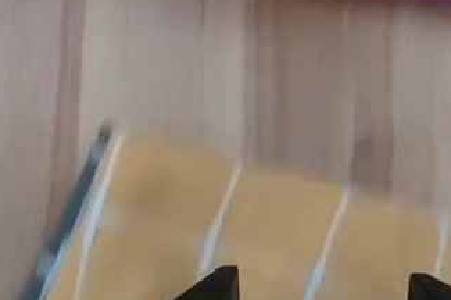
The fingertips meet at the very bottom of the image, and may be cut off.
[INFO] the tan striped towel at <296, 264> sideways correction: 0.6 centimetres left
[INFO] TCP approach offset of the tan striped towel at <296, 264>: 3.6 centimetres
